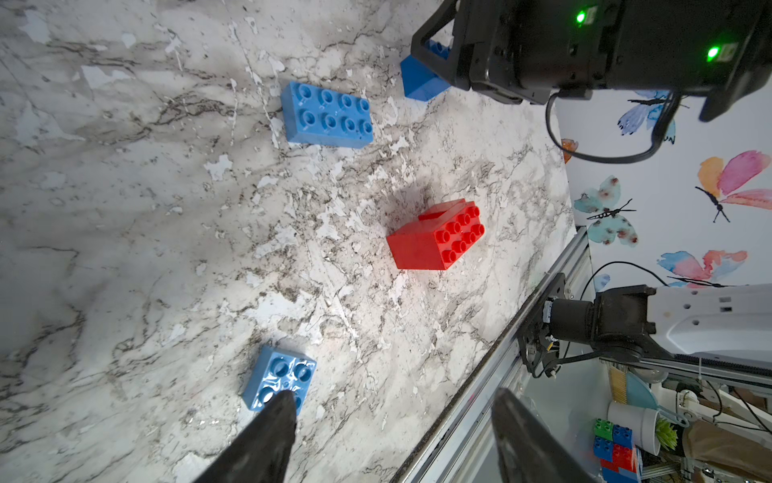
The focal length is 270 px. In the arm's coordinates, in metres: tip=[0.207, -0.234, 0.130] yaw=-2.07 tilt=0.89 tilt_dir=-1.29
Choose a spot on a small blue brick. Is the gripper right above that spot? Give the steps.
Small blue brick: at (285, 369)
Where the gripper would land: (278, 343)
Error right in the picture ≈ 0.000 m
Error up in the picture ≈ -0.013 m
Picture right, in the arm's axes = (cos(yaw), sin(yaw)) = (cos(-2.07), sin(-2.07)) = (-0.479, -0.878)
Picture up, in the arm's axes = (-sin(yaw), cos(yaw)) = (0.878, -0.479)
Move = error right × picture right + error up × picture up = 0.000 × (-0.479, -0.878) + (-0.013) × (0.878, -0.479) = (-0.011, 0.006) m
New position = tip + move = (0.207, -0.234) + (-0.011, 0.006) = (0.196, -0.228) m
Distance to move = √((-0.011)² + 0.006²) = 0.013 m
Lined up (within 0.02 m)? 0.013 < 0.02, so yes
